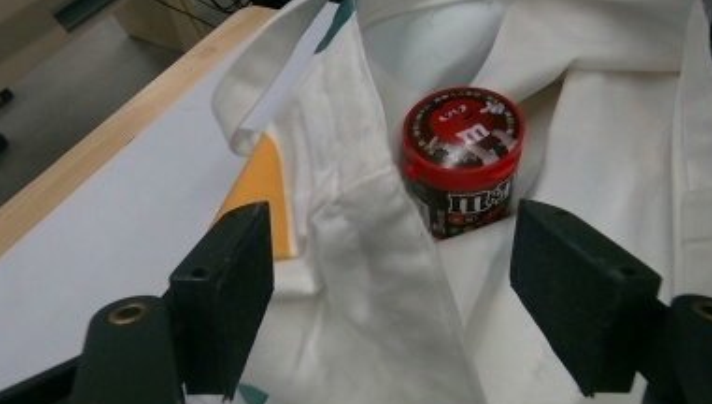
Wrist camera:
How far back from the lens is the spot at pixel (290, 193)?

The spot at pixel (290, 193) sits about 18.3 cm away.

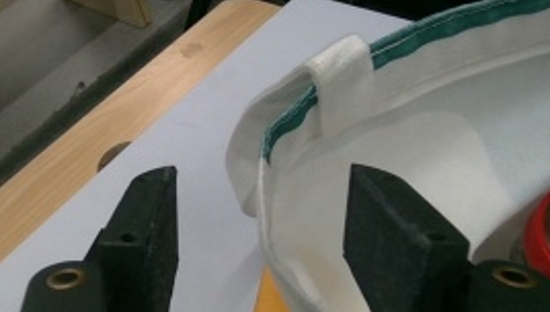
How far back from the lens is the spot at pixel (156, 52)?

The spot at pixel (156, 52) sits about 148.3 cm away.

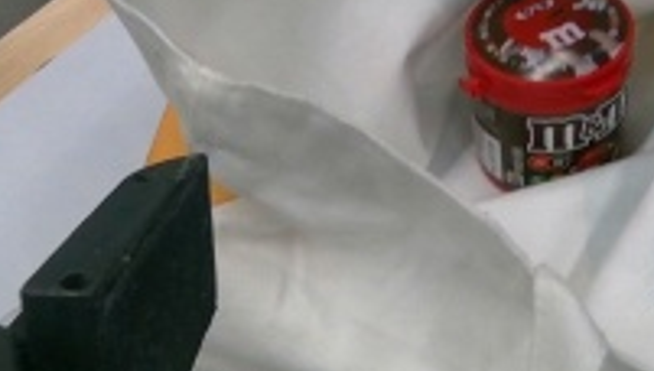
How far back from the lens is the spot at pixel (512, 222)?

The spot at pixel (512, 222) sits about 26.4 cm away.

